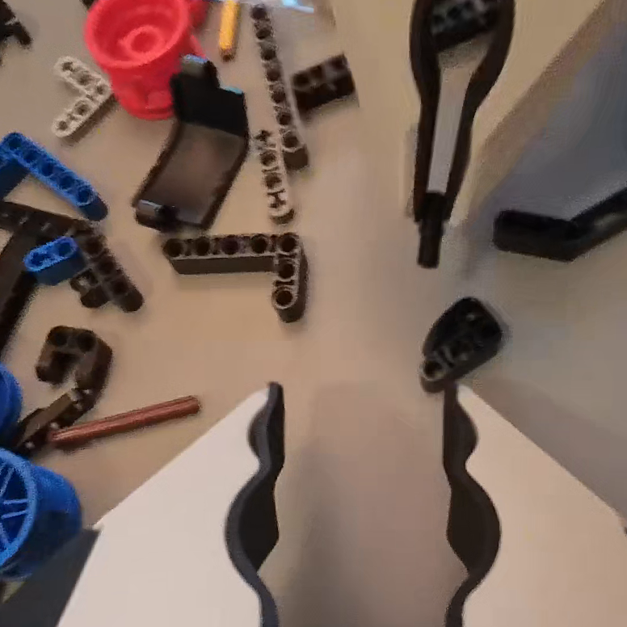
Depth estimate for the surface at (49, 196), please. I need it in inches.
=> ~8.6 in
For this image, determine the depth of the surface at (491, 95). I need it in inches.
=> ~4.9 in
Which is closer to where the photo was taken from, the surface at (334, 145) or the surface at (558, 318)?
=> the surface at (558, 318)
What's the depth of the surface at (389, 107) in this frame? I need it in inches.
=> ~5.2 in
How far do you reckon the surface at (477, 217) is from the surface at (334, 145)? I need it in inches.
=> ~1.9 in
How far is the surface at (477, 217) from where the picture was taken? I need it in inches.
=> ~7.4 in
